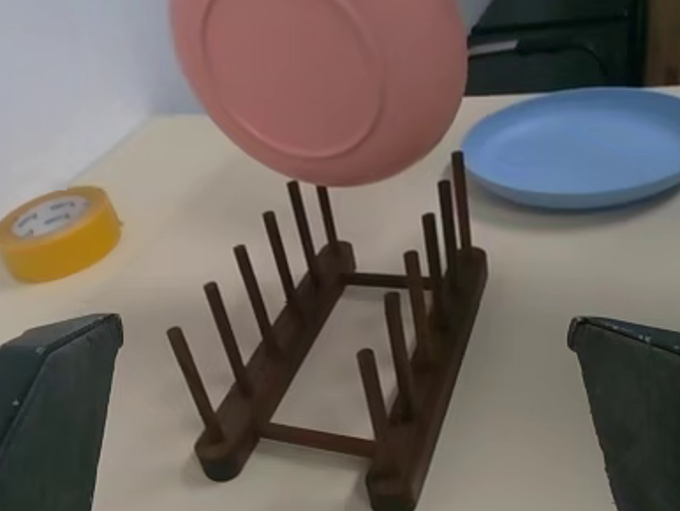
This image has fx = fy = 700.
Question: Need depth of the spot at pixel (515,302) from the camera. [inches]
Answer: 17.0 inches

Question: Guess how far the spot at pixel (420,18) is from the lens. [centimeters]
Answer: 34.2 centimeters

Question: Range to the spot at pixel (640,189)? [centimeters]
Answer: 48.1 centimeters

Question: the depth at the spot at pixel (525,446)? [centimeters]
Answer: 33.9 centimeters

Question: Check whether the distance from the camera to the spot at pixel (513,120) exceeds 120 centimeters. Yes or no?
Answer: No

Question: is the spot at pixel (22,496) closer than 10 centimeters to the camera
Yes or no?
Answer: Yes

